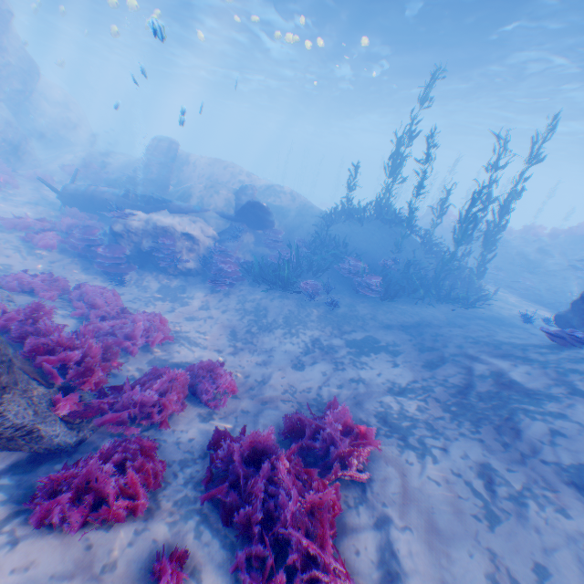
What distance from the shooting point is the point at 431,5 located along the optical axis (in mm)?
14906

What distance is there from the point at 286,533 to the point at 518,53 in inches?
1014

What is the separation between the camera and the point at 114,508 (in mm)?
2951

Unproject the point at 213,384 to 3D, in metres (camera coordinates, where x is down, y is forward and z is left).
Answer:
(1.86, 5.88, 1.57)

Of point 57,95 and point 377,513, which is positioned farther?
point 57,95

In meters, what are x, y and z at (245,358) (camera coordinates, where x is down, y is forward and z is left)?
(1.90, 8.37, 1.35)

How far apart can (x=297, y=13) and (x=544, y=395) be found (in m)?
23.9

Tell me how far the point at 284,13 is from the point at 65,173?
18.1m

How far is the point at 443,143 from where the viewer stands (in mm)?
46906

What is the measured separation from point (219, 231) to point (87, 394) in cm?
1052

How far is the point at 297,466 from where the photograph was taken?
12.8 ft

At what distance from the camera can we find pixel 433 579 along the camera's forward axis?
10.4ft

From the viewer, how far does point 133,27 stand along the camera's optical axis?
27.3 meters

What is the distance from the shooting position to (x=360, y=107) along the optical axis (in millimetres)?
36656

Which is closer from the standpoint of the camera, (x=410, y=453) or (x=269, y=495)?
(x=269, y=495)

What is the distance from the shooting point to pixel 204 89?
47.4 meters

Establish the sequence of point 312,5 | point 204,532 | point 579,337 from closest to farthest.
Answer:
point 204,532 < point 579,337 < point 312,5

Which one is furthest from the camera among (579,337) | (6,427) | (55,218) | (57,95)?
(57,95)

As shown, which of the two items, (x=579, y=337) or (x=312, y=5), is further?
(x=312, y=5)

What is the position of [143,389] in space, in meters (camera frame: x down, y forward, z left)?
(1.64, 4.93, 2.51)

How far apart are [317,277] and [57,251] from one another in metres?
10.4

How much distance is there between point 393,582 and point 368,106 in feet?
138

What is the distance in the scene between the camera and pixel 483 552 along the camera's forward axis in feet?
11.0
